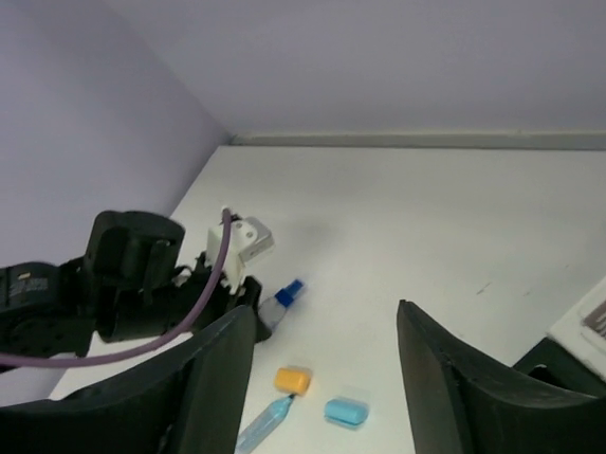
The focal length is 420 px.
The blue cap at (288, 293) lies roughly 398 millimeters from the fingertips.
